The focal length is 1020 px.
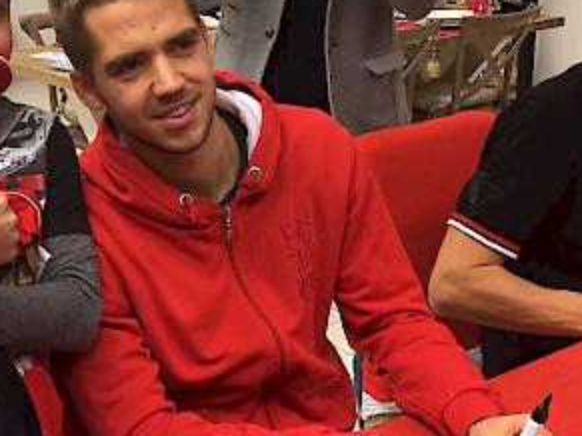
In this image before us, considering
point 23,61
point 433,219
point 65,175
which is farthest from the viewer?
point 23,61

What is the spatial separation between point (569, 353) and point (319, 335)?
1.22 feet

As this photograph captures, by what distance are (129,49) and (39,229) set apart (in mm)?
269

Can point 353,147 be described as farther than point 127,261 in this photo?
Yes

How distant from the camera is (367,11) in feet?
8.52

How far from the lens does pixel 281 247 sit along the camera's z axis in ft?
4.69

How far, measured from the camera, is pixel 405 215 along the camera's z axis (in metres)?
1.89

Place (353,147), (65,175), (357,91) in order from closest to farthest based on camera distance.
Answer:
(65,175), (353,147), (357,91)

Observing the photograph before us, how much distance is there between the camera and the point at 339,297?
1541 mm

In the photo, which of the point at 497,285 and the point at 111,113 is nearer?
the point at 111,113

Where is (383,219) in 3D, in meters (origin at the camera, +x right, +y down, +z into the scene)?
(0.14, 0.00, 1.55)

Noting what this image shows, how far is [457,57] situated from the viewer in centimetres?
461

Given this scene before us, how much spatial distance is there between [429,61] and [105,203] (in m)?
3.54

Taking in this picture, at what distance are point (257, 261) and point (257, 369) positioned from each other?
15cm

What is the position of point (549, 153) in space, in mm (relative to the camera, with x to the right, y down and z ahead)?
(431, -109, 1721)

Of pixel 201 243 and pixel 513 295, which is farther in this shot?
pixel 513 295

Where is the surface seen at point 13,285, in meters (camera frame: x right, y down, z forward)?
(-0.34, 0.08, 1.23)

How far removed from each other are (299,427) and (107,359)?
0.26 metres

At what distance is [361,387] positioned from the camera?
81.1 inches

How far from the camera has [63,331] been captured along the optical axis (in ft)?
3.88

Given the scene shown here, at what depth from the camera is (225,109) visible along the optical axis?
58.8 inches

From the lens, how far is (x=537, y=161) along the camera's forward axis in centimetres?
172

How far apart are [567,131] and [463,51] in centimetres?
295
